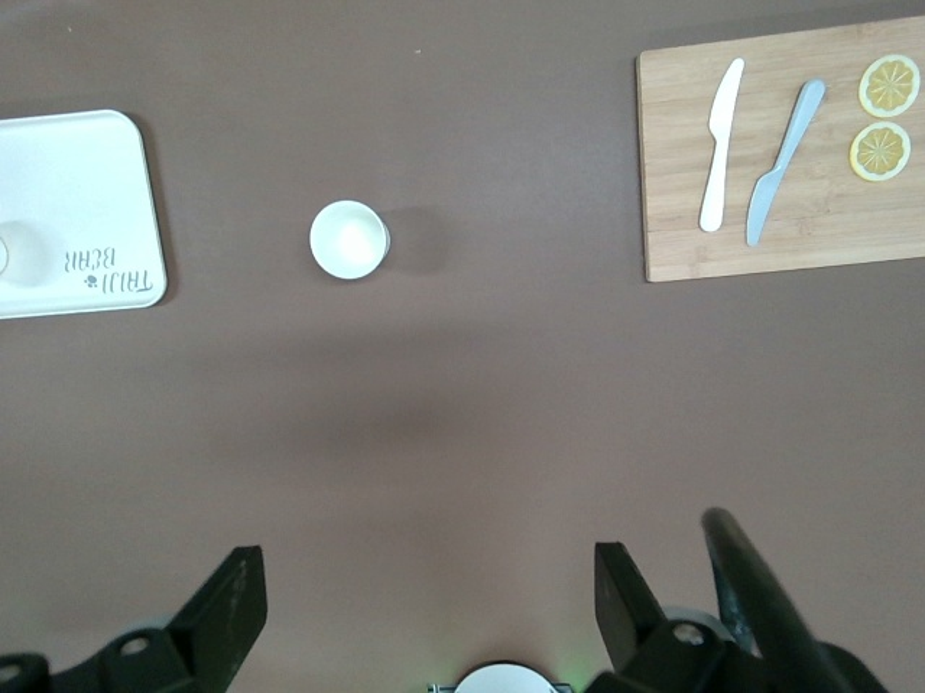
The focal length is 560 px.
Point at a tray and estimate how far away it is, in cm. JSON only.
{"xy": [72, 218], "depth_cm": 64.7}
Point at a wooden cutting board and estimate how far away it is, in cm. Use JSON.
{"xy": [810, 202], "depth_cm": 59.2}
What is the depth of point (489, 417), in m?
0.668
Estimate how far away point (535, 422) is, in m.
0.666
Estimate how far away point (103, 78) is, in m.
0.618
